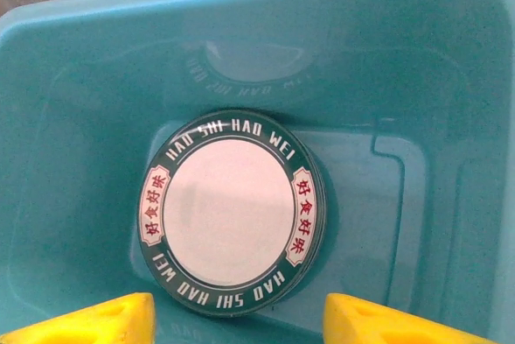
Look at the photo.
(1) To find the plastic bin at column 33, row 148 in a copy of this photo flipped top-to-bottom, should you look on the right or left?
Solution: left
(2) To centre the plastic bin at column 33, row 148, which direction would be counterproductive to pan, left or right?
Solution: right
